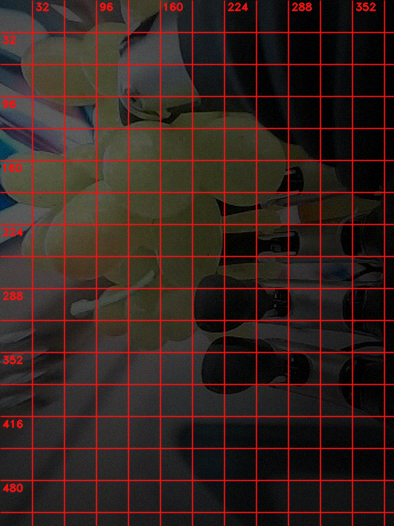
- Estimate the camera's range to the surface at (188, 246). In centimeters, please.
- 11.1 centimetres
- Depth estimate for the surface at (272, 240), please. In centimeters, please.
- 14.1 centimetres
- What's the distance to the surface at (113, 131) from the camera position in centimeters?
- 9.7 centimetres
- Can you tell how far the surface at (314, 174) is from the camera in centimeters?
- 12.0 centimetres
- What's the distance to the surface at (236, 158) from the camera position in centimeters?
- 10.2 centimetres
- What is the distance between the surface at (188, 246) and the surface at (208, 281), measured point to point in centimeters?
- 1.3 centimetres
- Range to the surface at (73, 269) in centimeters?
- 10.3 centimetres
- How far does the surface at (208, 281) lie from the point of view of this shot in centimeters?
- 10.6 centimetres
